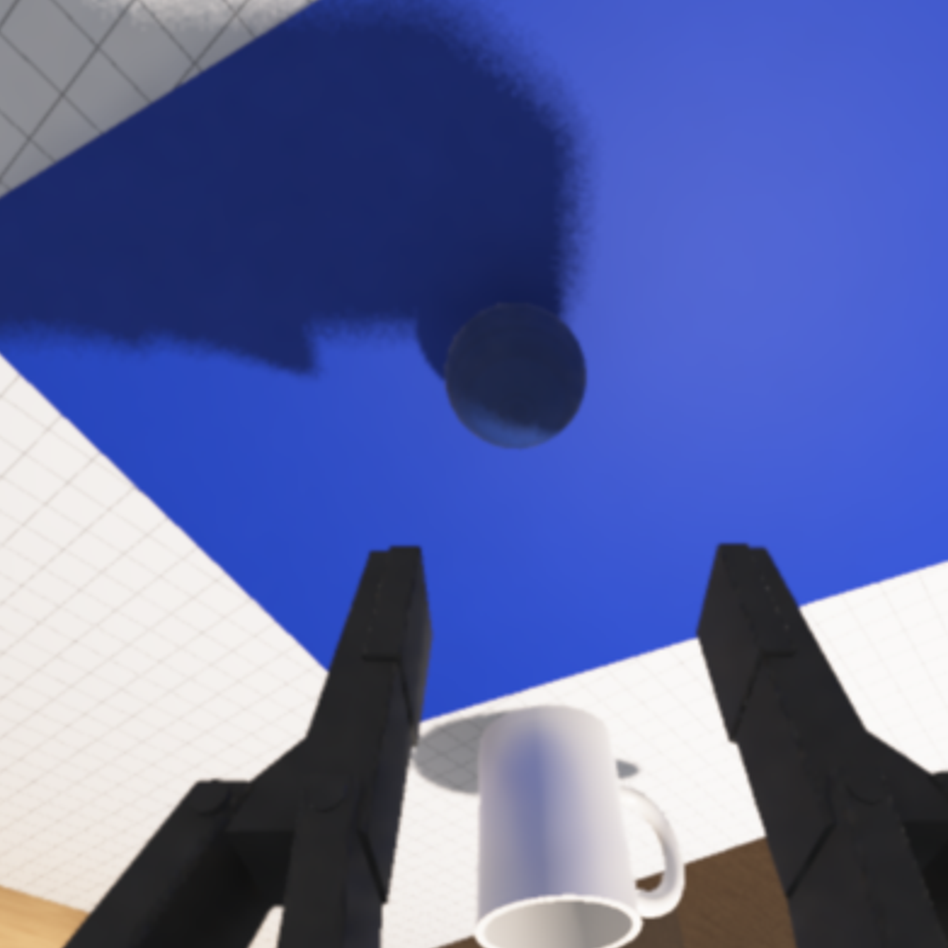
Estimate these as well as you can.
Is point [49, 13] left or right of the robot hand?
left
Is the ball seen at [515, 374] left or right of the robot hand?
left
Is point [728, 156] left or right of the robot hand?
right
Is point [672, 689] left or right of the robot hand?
right
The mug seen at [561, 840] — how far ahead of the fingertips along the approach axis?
about 34mm
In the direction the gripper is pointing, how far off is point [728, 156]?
about 99mm
